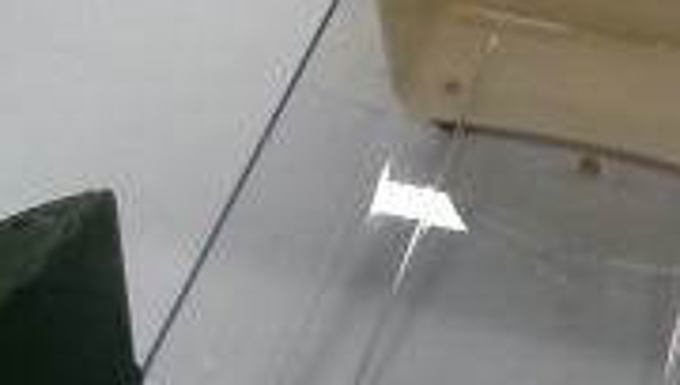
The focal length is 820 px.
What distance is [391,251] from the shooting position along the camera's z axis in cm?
25.0

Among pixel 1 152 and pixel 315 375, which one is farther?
pixel 1 152

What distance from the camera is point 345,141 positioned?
0.28 m

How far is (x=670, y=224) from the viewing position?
236mm

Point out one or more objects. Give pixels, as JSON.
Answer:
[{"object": "clear drawer", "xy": [519, 383]}]

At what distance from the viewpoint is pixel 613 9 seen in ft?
0.88

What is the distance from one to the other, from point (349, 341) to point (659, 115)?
12.1 centimetres

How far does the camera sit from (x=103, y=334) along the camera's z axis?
0.285 ft

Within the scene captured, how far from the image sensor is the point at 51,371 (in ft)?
0.26

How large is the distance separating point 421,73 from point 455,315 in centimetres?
8.2

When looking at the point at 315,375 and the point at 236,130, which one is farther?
the point at 236,130

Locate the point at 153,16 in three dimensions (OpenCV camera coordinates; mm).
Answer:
(-75, -72, 343)

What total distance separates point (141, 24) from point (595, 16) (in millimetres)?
180

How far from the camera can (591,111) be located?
10.20 inches

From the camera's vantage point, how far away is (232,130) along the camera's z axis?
0.29 m

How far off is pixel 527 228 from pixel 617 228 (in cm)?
2.7

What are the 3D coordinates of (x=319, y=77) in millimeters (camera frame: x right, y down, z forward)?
(-7, -42, 303)

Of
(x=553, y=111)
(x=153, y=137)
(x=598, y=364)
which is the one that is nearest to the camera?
(x=598, y=364)
